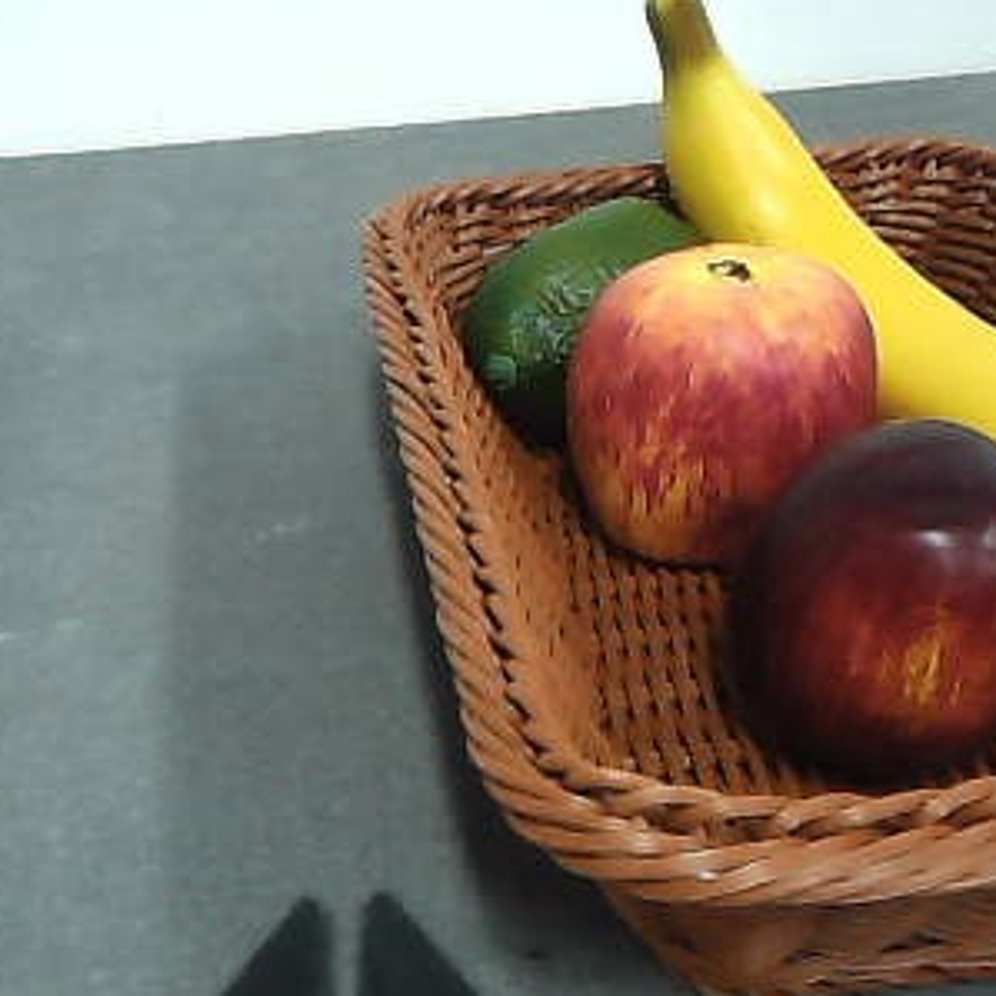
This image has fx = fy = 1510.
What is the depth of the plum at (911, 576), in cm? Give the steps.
True size ≈ 6.8 cm
Edge pixels: (832, 771), (971, 432)
Size in the image = √((971 - 832)² + (771 - 432)²) = 366 px
Distance = focal length × true size / size in the image = 1510 × 6.8 / 366 = 28.1 cm
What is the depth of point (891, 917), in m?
0.236
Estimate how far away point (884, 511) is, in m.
0.270
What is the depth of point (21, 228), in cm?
62.0
